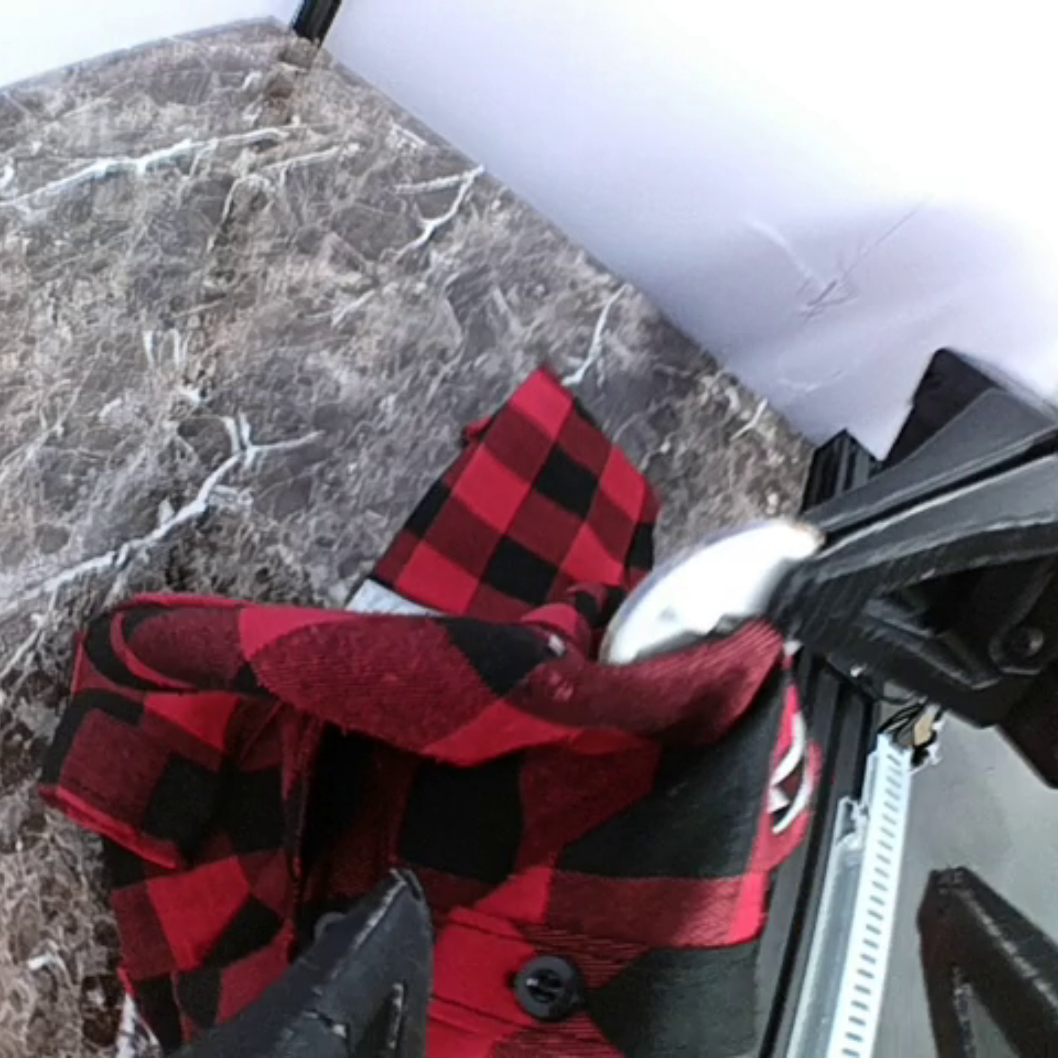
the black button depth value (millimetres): 115
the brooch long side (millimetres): 37
